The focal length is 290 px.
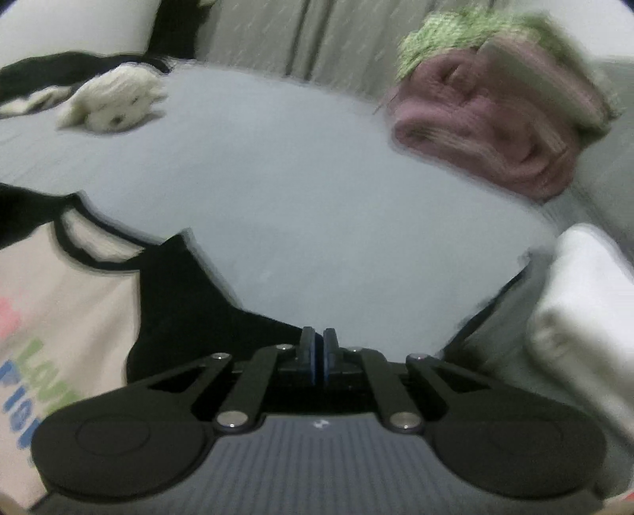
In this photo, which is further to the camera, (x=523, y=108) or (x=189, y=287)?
(x=523, y=108)

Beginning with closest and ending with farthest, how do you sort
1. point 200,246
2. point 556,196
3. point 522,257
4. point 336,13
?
point 200,246
point 522,257
point 556,196
point 336,13

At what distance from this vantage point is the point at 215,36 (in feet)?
5.436

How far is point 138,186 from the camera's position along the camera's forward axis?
267 millimetres

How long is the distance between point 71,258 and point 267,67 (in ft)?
7.146

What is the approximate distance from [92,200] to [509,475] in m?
0.348

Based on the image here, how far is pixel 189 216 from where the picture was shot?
251mm

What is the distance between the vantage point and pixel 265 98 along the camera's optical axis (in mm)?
681

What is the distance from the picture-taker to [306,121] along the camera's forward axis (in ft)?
1.903

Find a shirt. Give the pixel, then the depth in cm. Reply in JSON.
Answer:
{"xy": [71, 285], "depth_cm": 15.5}

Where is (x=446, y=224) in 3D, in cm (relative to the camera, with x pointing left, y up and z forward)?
(-17.0, 5.3, 36.7)

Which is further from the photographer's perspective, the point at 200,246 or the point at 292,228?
the point at 292,228

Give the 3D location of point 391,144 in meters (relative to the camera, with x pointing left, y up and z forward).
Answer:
(-0.158, 0.266, 0.601)

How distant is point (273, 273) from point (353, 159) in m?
0.310

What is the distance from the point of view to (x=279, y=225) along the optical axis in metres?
0.273

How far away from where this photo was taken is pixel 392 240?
30.2 centimetres

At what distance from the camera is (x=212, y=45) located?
5.588 ft

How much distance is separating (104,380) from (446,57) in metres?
0.792
